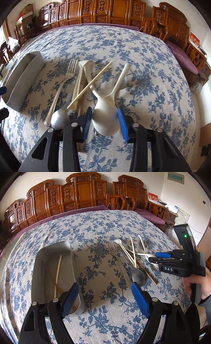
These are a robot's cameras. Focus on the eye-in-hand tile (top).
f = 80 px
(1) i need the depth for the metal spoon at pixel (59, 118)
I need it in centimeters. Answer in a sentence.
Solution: Seen from the camera, the metal spoon at pixel (59, 118) lies at a depth of 12.5 cm.
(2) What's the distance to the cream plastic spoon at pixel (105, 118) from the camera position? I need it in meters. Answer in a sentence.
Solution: Along the camera's viewing axis, the cream plastic spoon at pixel (105, 118) is 0.111 m out.
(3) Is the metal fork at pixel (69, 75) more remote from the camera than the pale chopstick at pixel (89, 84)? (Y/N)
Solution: Y
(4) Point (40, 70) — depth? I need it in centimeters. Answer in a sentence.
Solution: The distance between the lens and point (40, 70) is 20.6 cm.
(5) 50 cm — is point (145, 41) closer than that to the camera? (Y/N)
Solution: Y
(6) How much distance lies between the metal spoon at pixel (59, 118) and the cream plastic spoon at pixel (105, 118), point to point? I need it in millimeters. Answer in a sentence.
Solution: The straight-line distance between the metal spoon at pixel (59, 118) and the cream plastic spoon at pixel (105, 118) is 86 mm.
